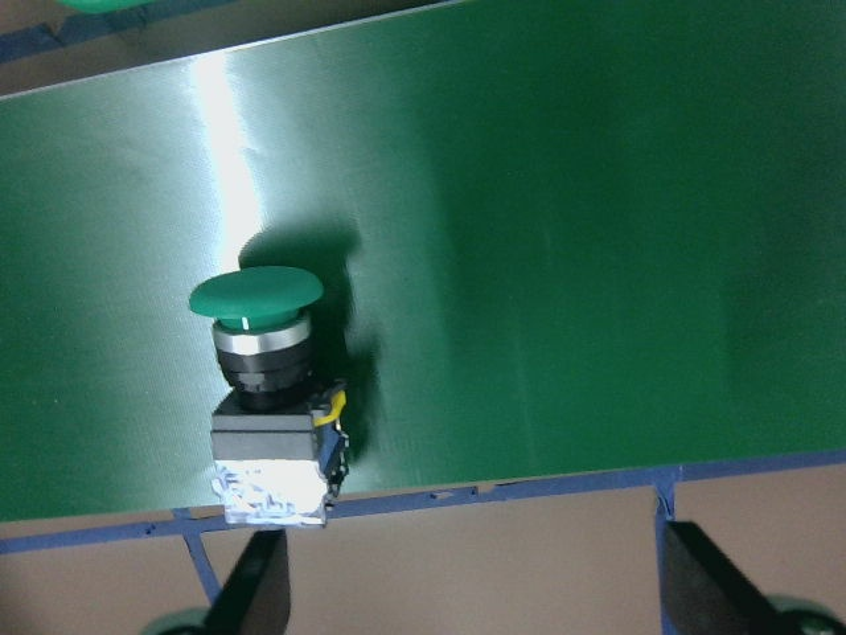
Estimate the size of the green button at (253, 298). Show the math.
Real span ≈ 3.7 cm
Edges: (189, 304), (321, 292)
Span in the image = sqrt((321 - 189)^2 + (304 - 292)^2) = 133 px
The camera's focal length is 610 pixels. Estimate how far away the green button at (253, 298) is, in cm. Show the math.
Depth = focal length * real span / span in the image = 610 * 3.7 / 133 = 17.0 cm
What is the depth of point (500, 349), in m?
0.198
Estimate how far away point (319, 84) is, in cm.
17.6
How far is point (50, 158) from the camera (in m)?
0.190
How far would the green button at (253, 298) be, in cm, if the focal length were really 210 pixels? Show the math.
Depth = focal length * real span / span in the image = 210 * 3.7 / 133 = 5.8 cm
